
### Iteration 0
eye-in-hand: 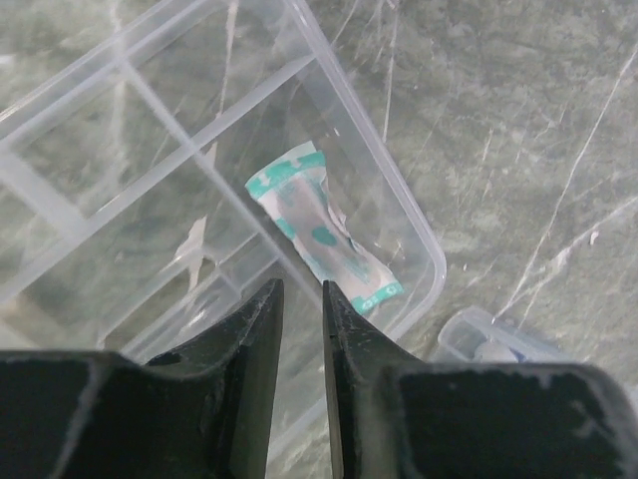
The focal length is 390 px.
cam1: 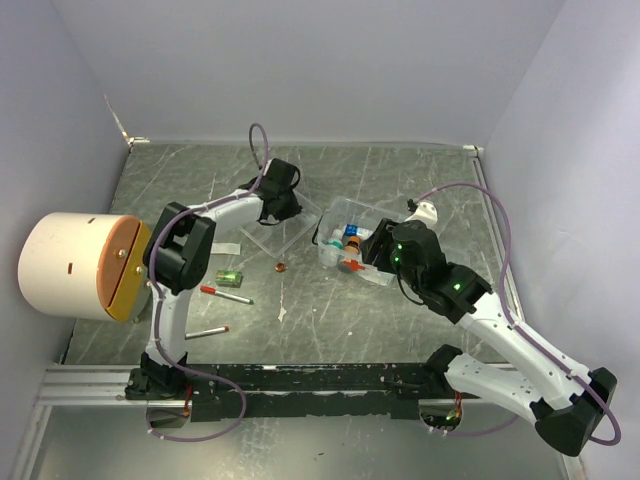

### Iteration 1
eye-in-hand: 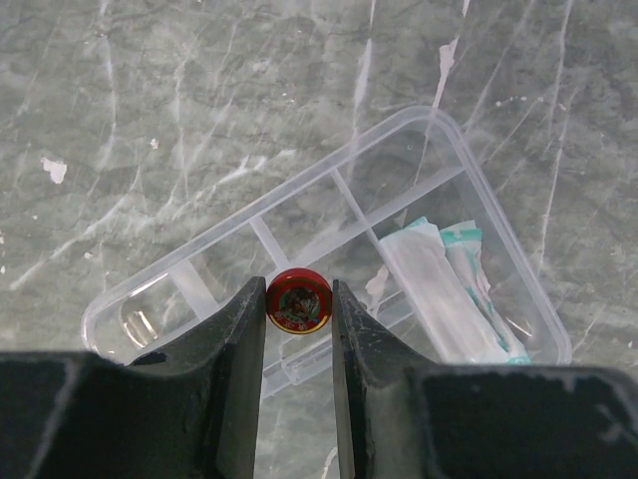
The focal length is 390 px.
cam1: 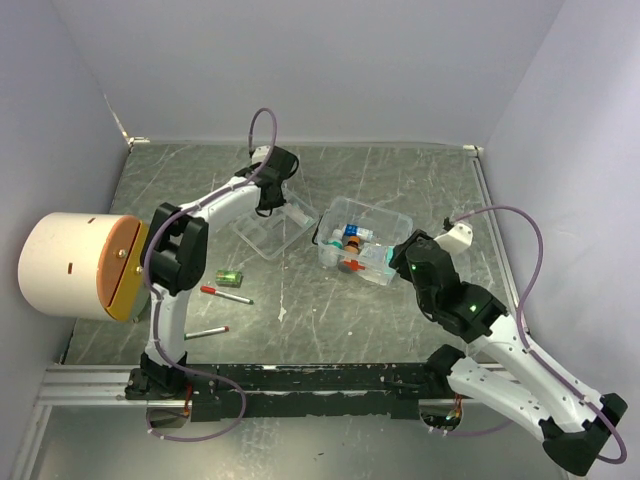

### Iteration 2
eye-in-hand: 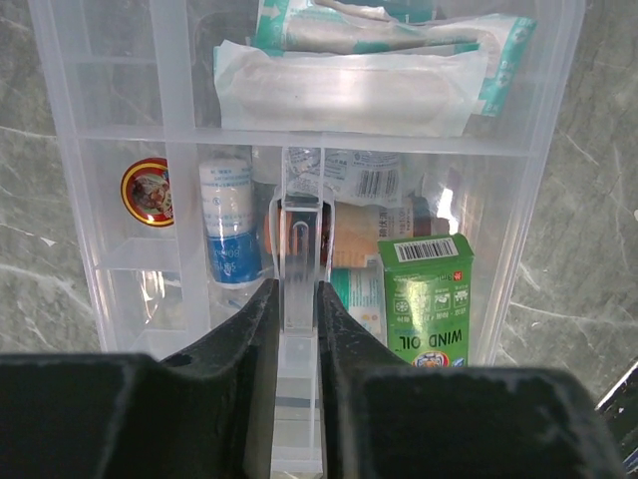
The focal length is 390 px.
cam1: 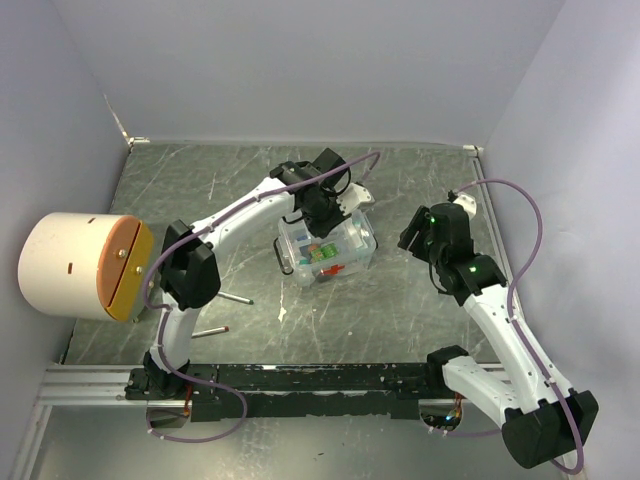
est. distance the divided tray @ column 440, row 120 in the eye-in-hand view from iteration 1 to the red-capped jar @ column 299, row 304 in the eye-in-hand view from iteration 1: 0.121 m
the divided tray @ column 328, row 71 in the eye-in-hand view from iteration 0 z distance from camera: 0.159 m
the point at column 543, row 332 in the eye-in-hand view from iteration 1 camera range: 0.216 m
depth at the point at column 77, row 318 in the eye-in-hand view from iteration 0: 0.144 m
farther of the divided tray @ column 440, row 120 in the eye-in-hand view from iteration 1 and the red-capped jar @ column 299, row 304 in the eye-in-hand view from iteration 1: the divided tray
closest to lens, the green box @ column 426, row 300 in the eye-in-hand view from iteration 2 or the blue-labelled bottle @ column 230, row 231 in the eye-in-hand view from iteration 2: the green box
